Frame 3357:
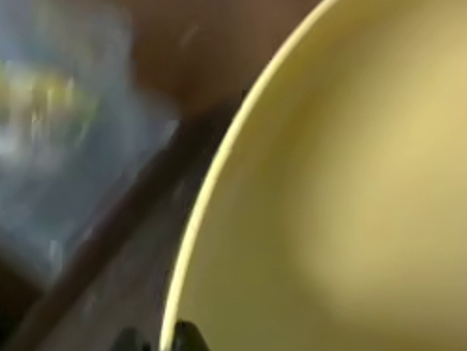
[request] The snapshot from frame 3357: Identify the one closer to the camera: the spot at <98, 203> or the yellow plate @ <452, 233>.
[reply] The yellow plate @ <452, 233>.
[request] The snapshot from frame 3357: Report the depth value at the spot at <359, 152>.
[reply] 13.5 cm.
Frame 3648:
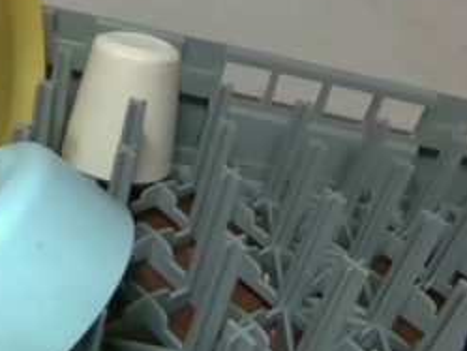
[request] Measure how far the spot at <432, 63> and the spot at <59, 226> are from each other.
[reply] 50.9 cm.
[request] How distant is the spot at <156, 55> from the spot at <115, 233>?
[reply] 17.9 cm.
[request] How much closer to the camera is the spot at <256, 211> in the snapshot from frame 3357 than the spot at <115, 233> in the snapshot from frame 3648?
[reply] 9.6 cm.
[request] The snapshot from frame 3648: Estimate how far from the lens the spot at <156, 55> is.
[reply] 37.2 cm.
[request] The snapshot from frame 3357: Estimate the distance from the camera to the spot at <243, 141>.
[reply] 11.3 cm.
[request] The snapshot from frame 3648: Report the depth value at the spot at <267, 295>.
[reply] 36.3 cm.
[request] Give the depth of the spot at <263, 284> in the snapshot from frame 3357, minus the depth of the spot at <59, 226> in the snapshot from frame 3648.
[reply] -7.8 cm.
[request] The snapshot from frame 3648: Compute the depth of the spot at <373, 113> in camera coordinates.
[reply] 48.6 cm.
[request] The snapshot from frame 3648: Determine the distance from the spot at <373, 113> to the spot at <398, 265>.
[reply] 17.0 cm.
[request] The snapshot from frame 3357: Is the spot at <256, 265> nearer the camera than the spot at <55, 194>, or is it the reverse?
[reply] The spot at <256, 265>.
